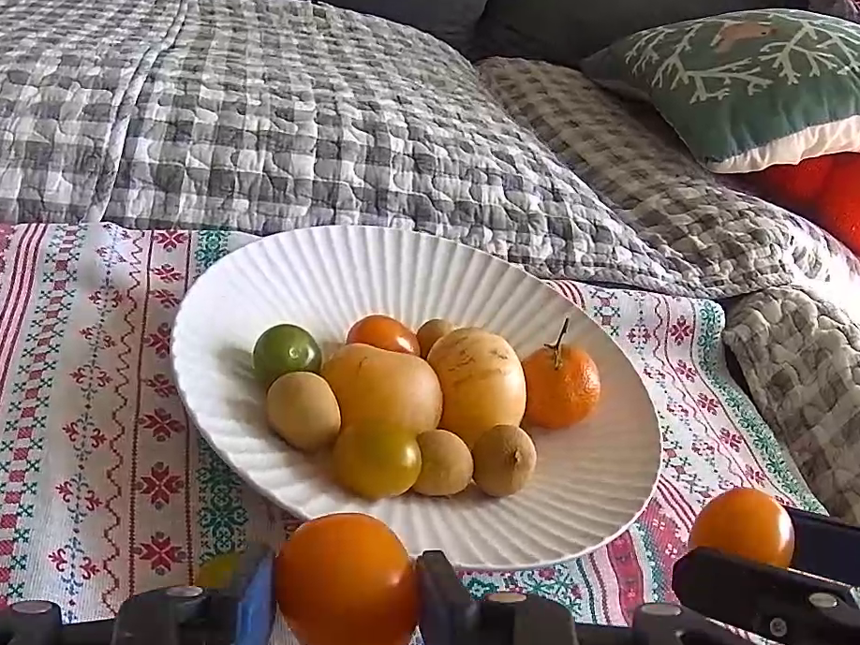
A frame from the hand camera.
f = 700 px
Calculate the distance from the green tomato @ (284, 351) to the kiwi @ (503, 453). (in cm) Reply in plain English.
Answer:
Looks like 9.2cm.
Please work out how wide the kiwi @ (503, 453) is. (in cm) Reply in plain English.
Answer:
I'd estimate 2.4cm.
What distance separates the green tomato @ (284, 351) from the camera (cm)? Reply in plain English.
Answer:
Roughly 26.7cm.
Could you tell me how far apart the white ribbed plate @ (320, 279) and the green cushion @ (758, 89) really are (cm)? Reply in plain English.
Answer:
Straight line: 43.6cm.
